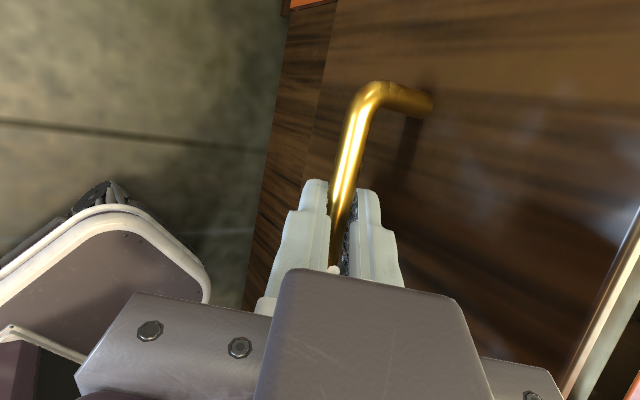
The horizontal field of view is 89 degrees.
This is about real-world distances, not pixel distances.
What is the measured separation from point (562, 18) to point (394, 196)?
94 millimetres

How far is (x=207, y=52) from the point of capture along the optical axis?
925 mm

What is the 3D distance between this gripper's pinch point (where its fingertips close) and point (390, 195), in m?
0.032

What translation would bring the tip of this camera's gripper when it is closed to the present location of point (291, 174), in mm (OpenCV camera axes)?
(-87, -74, 739)

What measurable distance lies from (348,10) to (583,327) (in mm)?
195

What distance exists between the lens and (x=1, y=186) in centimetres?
77.0

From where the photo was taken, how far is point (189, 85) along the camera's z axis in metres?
0.927

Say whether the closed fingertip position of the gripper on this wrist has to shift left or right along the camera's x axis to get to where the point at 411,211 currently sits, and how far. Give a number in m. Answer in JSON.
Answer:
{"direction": "right", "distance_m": 0.037}

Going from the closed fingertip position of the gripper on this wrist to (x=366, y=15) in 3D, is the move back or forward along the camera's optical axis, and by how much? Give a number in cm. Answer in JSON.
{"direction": "forward", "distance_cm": 2.8}

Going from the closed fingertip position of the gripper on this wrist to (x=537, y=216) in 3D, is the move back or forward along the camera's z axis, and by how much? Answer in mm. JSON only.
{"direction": "back", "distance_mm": 42}

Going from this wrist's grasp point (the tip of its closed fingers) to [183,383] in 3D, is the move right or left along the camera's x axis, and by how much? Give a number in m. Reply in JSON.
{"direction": "left", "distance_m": 0.032}

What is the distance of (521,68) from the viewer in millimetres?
121

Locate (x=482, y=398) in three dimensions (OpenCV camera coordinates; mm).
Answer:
(21, 26, 42)

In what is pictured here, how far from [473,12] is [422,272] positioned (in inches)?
4.54

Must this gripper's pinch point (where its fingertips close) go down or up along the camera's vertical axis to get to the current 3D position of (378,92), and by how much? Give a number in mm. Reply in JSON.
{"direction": "up", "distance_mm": 47}

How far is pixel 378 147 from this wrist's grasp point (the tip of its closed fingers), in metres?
0.045

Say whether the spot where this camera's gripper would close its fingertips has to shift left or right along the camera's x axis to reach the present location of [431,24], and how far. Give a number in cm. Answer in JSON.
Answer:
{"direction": "right", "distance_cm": 4.4}

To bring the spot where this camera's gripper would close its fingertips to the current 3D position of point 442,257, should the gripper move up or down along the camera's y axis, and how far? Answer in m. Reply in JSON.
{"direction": "down", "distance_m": 0.022}

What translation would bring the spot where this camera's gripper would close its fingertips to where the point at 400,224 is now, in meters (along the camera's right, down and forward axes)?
(0.033, 0.008, 0.007)

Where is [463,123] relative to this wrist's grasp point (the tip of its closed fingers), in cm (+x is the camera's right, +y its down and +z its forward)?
(5.3, -3.7, -1.9)
